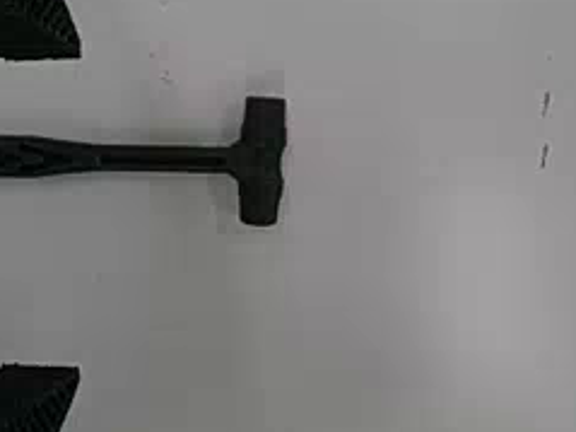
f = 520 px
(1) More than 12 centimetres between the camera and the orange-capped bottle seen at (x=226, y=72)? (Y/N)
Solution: not in view
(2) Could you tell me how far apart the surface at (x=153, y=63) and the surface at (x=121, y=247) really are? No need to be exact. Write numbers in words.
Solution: ten centimetres
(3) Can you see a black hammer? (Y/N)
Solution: Y
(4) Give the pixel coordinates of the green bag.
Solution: not in the image
